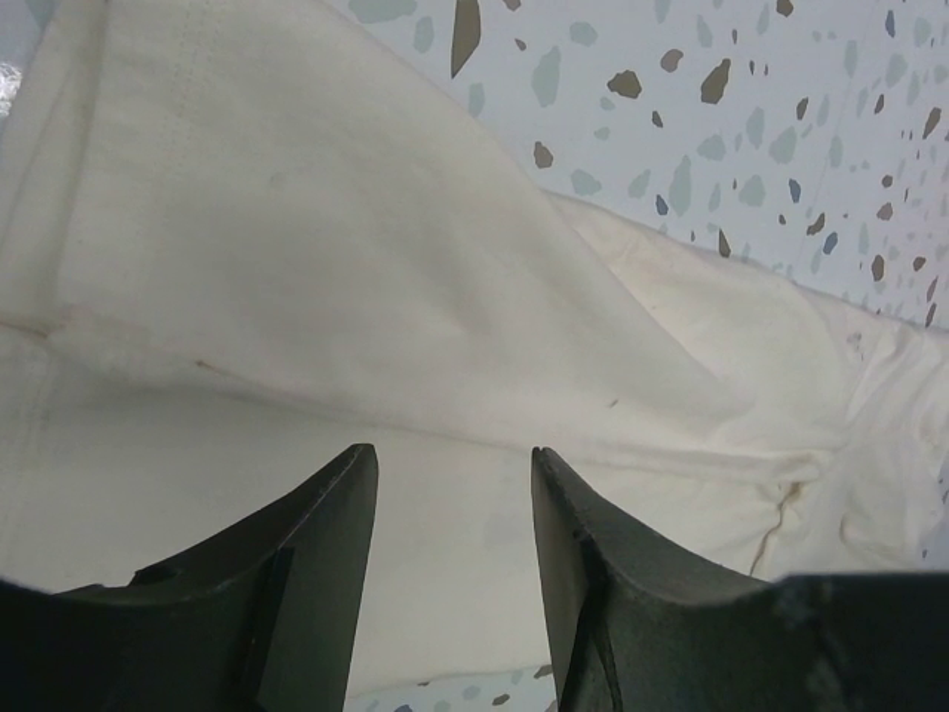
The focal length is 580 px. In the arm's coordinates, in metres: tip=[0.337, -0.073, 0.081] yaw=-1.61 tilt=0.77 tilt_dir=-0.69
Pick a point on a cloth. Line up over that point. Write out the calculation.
Cloth: pixel (275, 260)
Going straight down, the gripper lands at: (355, 383)
Error right in the picture ≈ -0.025 m
Error up in the picture ≈ 0.045 m
Picture right, in the arm's axes = (cos(yaw), sin(yaw)) = (cos(-1.61), sin(-1.61)) = (-0.039, -0.999)
Picture up, in the arm's axes = (-sin(yaw), cos(yaw)) = (0.999, -0.039)
Move = error right × picture right + error up × picture up = -0.025 × (-0.039, -0.999) + 0.045 × (0.999, -0.039) = (0.046, 0.023) m
Goal = tip + move = (0.337, -0.073) + (0.046, 0.023) = (0.383, -0.050) m
Distance to move = √(0.046² + 0.023²) = 0.051 m
Already lined up (within 0.02 m)? 0.051 ≥ 0.02, so no
